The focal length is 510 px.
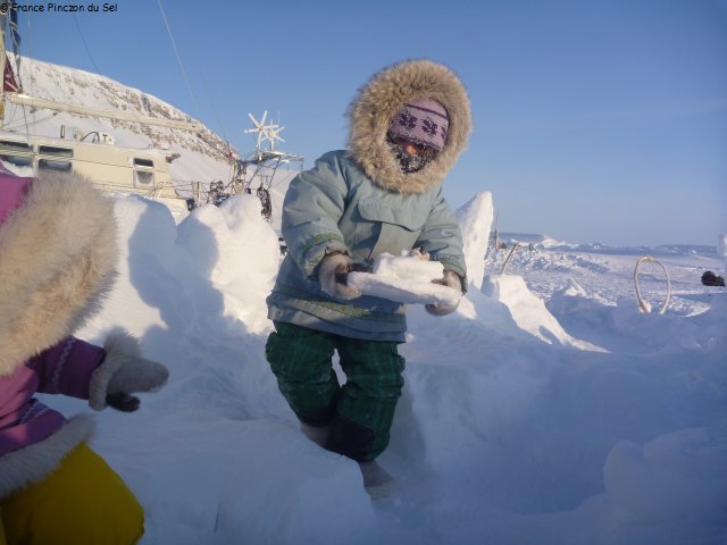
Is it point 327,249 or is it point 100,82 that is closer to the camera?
point 327,249

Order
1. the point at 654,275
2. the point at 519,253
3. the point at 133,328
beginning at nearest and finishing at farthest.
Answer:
the point at 133,328
the point at 654,275
the point at 519,253

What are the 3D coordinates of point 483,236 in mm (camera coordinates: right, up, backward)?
(1082, 323, -4578)

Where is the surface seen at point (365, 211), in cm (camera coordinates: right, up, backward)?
(1, 20, -164)

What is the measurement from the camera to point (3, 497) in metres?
0.86

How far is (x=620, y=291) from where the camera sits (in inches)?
368

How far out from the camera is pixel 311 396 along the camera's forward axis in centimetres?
167

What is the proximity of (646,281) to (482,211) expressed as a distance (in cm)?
844

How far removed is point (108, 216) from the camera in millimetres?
976

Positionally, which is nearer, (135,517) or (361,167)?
(135,517)

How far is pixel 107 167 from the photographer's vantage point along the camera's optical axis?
10.7 metres

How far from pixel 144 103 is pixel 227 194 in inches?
1561

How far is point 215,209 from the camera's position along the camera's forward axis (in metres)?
3.04

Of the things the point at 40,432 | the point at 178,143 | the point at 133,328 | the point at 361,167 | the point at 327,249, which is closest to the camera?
the point at 40,432

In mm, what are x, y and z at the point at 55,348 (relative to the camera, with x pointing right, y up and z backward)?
(-632, -155, -1039)

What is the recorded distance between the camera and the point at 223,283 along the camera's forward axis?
283 centimetres

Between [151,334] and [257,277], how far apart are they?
40.5 inches

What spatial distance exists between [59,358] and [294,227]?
2.42 ft

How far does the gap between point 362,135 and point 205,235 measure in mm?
1492

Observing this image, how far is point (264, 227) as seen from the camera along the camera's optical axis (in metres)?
3.25

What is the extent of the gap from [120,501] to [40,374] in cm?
31

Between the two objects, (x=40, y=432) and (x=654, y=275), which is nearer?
(x=40, y=432)

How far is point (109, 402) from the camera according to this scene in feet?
3.53
